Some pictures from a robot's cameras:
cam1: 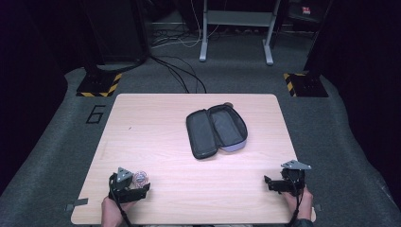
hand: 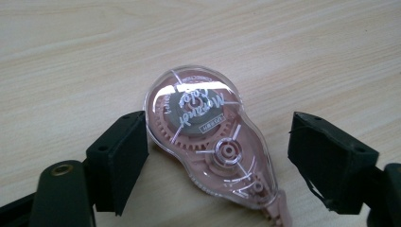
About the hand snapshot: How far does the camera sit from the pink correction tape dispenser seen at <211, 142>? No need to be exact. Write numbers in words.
ninety-one millimetres

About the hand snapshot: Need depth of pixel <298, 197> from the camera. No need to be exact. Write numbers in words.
one hundred five millimetres

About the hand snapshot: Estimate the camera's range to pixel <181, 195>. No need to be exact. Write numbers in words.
one hundred one millimetres

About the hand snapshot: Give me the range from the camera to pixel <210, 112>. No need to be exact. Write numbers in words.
ninety-five millimetres

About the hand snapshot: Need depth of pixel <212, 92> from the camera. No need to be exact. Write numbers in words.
ninety-eight millimetres

